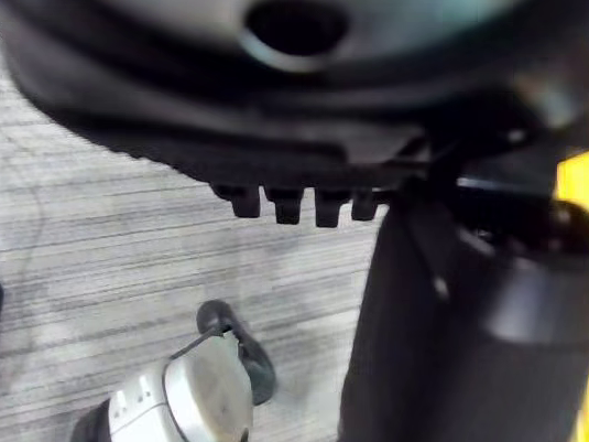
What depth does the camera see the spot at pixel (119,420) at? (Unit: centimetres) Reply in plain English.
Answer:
The distance from the camera to the spot at pixel (119,420) is 23.5 cm.
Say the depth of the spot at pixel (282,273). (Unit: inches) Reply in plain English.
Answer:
The distance from the camera to the spot at pixel (282,273) is 23.5 in.
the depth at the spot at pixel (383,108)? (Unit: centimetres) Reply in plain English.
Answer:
Relative to the camera, the spot at pixel (383,108) sits at a depth of 4.8 cm.
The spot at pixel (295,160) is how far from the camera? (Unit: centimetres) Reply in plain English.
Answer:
The distance between the lens and the spot at pixel (295,160) is 6.3 cm.
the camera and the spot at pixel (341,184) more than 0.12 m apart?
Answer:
no
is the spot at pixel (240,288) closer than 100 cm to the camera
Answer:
yes
